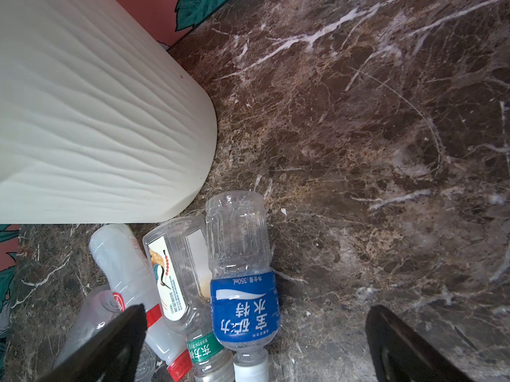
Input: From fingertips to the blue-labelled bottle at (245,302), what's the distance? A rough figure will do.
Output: Estimated at 4 in.
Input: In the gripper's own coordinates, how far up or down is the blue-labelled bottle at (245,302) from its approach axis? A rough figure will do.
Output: It's 3 in down in the gripper's frame.
